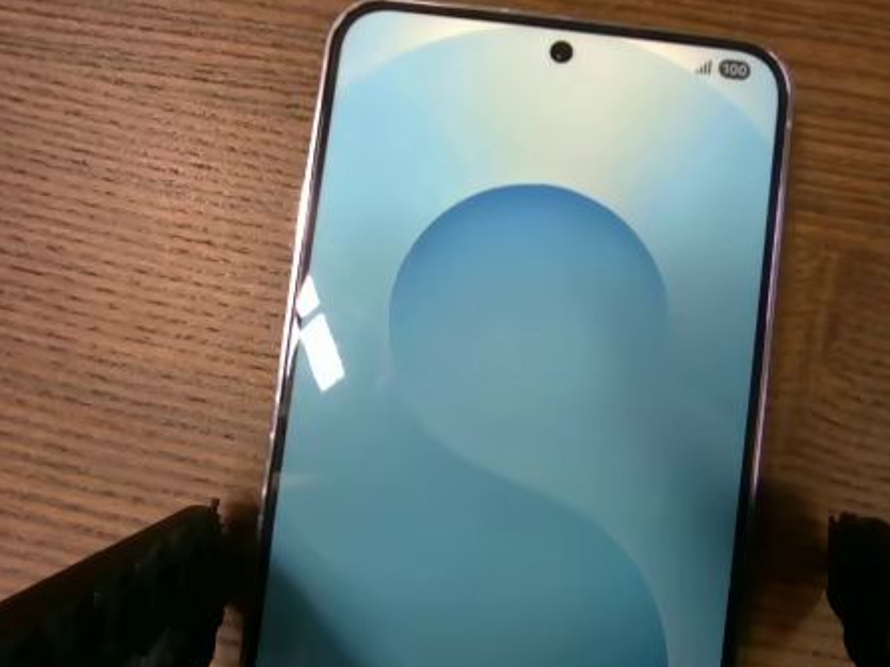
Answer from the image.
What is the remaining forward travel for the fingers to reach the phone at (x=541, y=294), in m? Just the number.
0.020

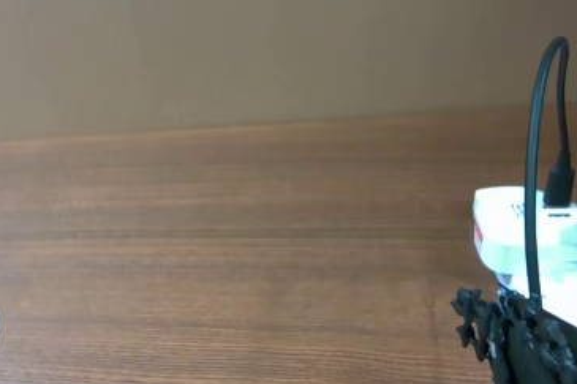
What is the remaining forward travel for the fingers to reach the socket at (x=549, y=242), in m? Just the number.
0.183

